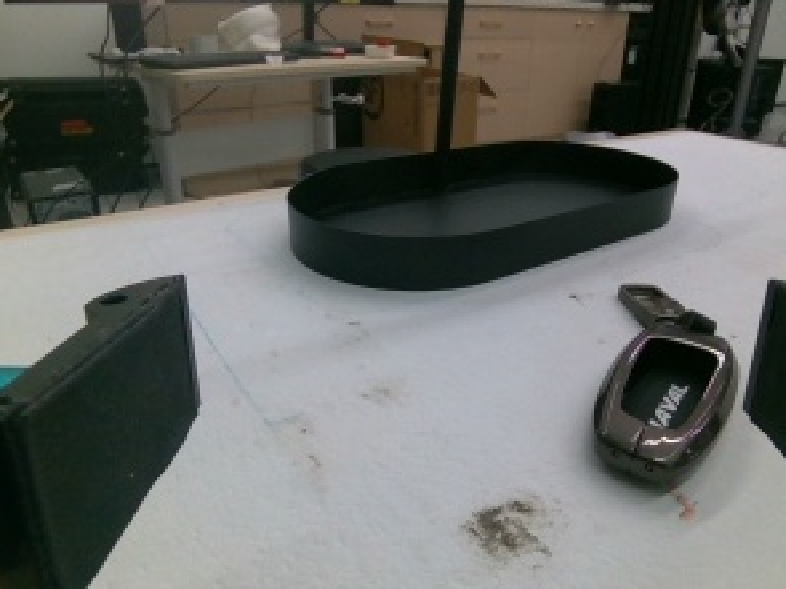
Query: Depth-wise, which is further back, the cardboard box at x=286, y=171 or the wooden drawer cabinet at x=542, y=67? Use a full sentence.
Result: Of the cardboard box at x=286, y=171 and the wooden drawer cabinet at x=542, y=67, the more remote from the camera is the wooden drawer cabinet.
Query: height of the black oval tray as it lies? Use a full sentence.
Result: The black oval tray rises 3.0cm from the table.
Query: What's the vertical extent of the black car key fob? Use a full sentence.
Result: As it sits, the black car key fob is 1.9cm tall.
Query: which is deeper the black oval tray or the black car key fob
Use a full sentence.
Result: Of the pair the black oval tray and the black car key fob, the one farther out is the black oval tray.
